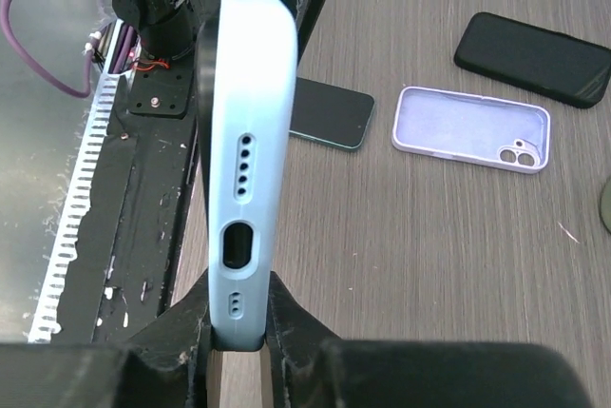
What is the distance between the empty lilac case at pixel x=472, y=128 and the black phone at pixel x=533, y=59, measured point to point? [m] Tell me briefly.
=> The distance is about 0.106 metres.
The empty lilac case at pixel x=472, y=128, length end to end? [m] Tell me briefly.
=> Somewhere around 0.154 metres.
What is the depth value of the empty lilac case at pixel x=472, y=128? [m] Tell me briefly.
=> 0.429 metres, roughly.
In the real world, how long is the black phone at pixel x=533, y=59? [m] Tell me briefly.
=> About 0.152 metres.
